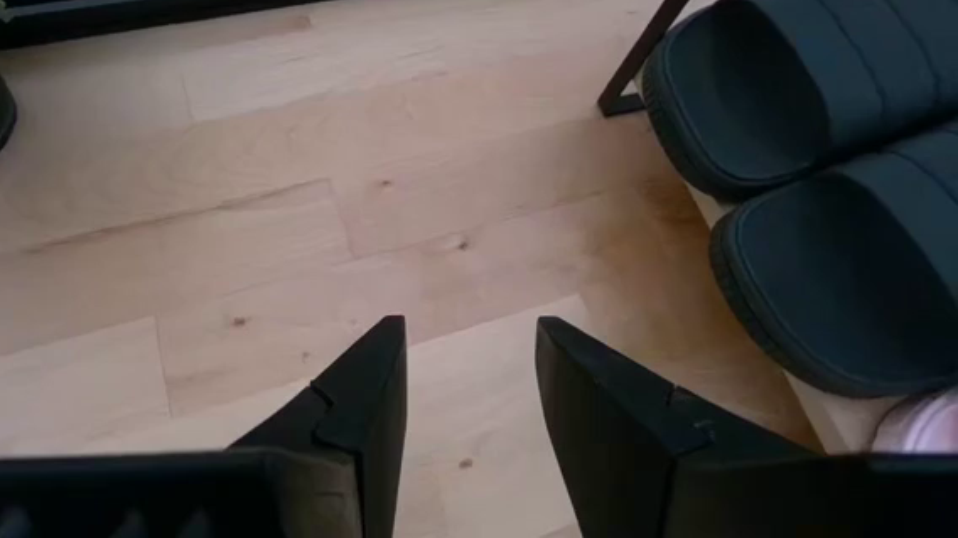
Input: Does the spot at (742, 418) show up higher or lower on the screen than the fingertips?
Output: lower
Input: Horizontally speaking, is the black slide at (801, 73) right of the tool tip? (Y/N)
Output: Y
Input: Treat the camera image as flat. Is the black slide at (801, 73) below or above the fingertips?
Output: above
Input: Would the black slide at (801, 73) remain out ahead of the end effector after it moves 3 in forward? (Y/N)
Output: Y
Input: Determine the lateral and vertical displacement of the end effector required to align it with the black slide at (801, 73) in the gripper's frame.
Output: 5.8 in to the right and 1.7 in up
